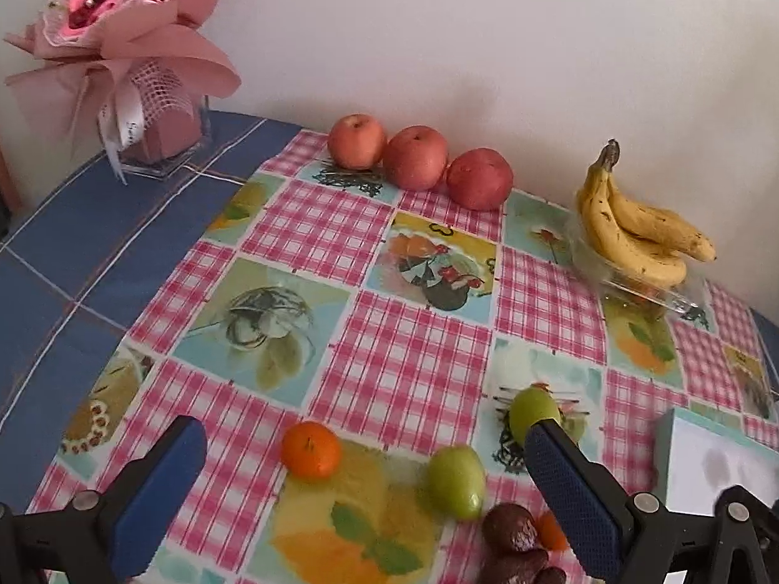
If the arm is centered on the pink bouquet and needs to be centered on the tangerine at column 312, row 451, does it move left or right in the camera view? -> Right.
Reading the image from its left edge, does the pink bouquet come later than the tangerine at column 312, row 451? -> No.
